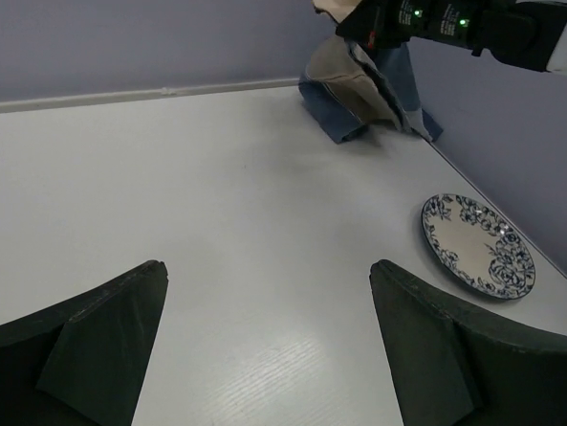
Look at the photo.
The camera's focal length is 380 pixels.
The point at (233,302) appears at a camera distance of 44.7 centimeters.
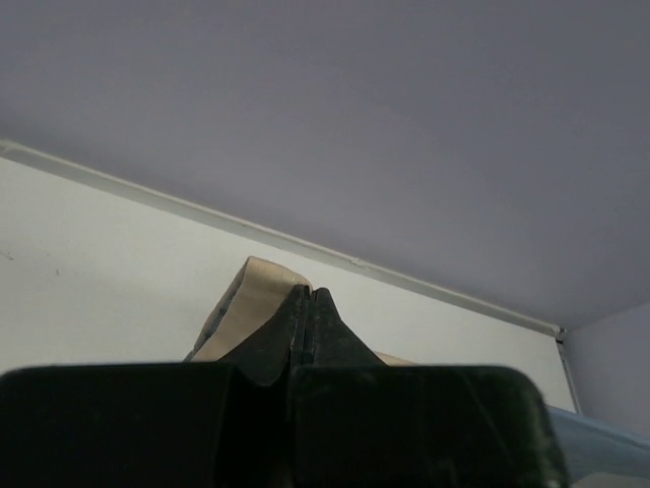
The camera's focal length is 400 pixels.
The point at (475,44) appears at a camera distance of 38.8 centimeters.
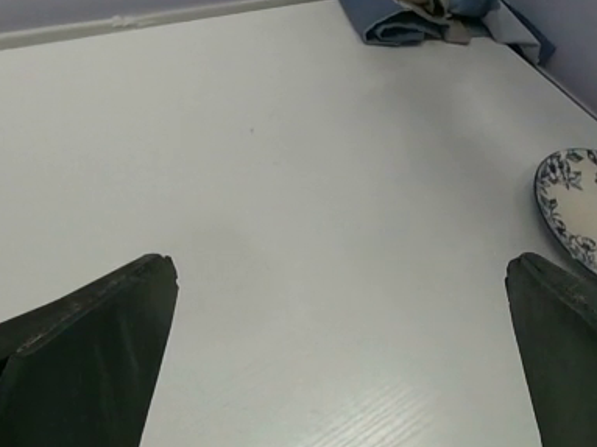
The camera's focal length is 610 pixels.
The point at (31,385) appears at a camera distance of 9.2 centimeters.
